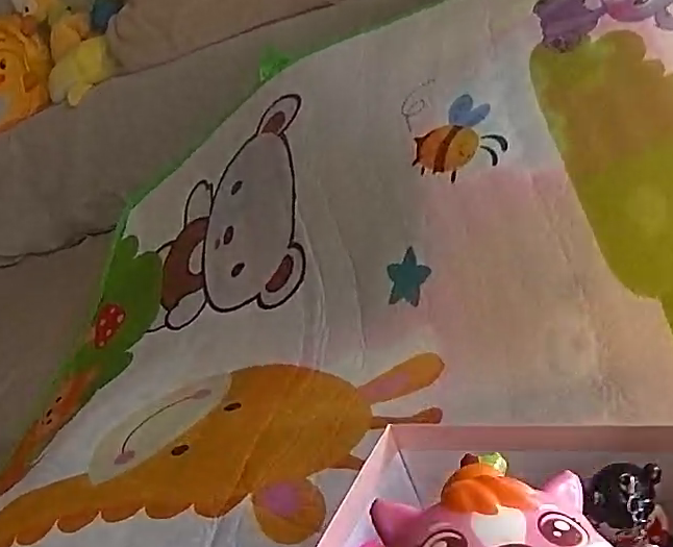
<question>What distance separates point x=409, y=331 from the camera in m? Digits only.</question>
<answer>0.583</answer>
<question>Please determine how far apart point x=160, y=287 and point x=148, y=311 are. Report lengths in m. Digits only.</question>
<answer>0.032</answer>
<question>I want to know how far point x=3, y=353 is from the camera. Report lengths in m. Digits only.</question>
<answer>1.153</answer>
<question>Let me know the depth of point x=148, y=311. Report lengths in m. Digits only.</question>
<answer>0.893</answer>
